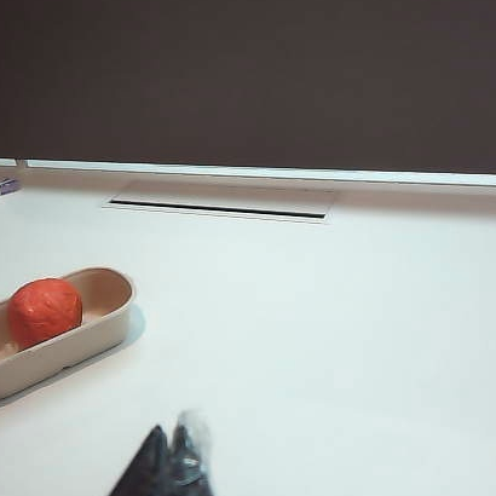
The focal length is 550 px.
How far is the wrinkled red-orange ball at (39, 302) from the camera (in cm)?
56.9
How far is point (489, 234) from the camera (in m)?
0.69
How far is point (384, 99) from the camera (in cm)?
79.5
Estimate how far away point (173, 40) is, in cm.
87.9
